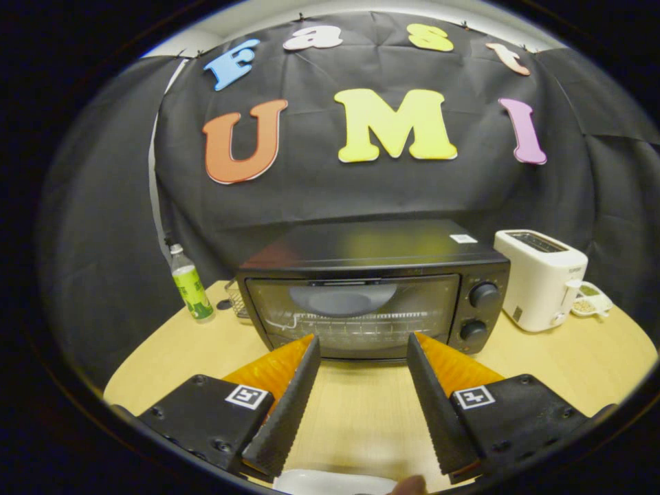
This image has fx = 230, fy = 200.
What depth would a depth sensor at the camera report for the small bottle at (190, 282)?
1) 0.43 m 2) 0.63 m
=> 1
What depth would a depth sensor at the camera report for point (285, 282)?
1) 0.41 m 2) 0.25 m
=> 2
What depth would a depth sensor at the camera report for point (507, 267)?
1) 0.18 m 2) 0.12 m
=> 1
What depth would a depth sensor at the camera report for point (555, 272)?
1) 0.19 m 2) 0.12 m
=> 1
